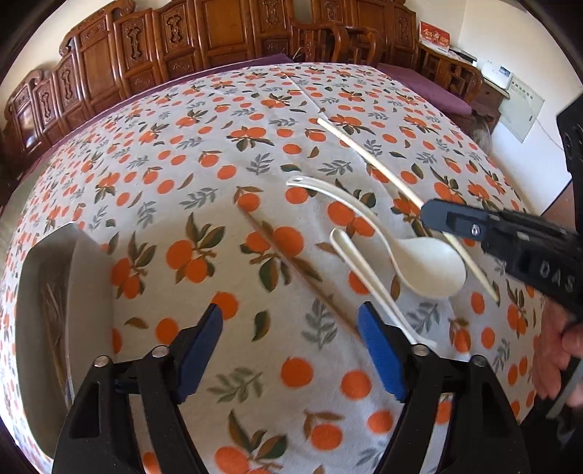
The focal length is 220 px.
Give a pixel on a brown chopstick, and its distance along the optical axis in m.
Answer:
(312, 288), 0.156 m

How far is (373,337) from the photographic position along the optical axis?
0.315 ft

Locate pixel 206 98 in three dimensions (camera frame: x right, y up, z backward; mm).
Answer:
(-155, 276, -324)

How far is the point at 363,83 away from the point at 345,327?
1.601 feet

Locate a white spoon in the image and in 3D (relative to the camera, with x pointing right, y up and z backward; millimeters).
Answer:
(419, 261), at (103, -11, -158)

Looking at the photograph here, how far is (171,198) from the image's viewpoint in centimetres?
20.0

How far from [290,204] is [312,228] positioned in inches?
1.23

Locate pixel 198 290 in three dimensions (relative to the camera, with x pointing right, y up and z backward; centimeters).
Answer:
(-6.9, -3.1, -15.4)

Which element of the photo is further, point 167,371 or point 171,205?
point 171,205

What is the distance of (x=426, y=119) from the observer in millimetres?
305

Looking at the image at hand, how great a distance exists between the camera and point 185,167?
0.728 feet

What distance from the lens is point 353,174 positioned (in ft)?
0.70

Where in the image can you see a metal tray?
(87, 292)

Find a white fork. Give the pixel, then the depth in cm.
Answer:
(368, 277), 15.4 cm

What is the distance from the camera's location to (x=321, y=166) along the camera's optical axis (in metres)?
0.22

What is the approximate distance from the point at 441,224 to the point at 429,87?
42.63 inches

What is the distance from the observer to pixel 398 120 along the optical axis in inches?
11.33

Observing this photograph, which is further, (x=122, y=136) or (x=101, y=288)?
(x=122, y=136)

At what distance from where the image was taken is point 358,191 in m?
0.20

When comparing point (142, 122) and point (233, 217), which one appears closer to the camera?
point (233, 217)

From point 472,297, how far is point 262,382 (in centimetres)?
18.6
